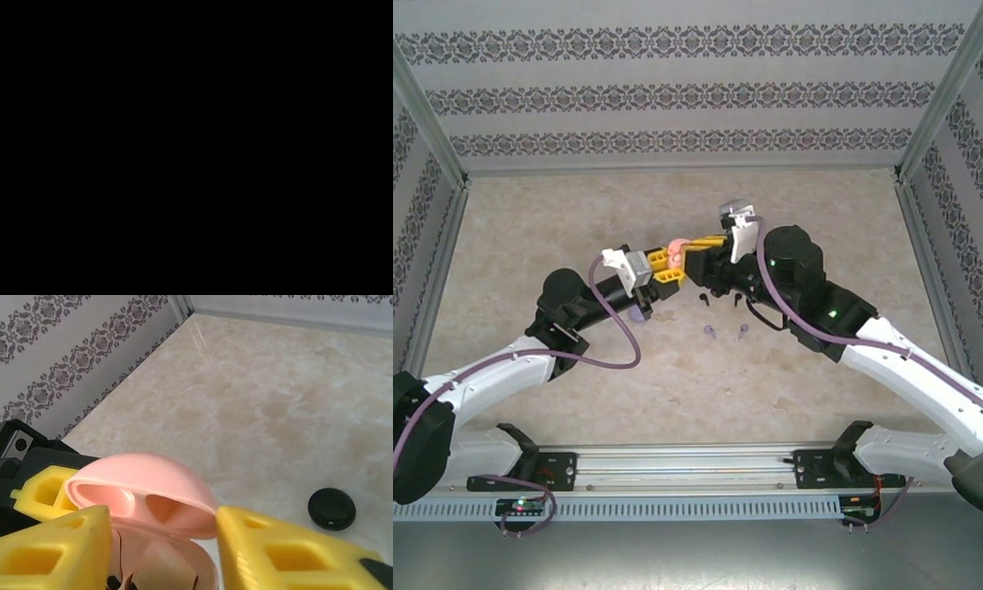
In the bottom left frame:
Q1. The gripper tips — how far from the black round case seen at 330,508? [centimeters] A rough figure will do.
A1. 36

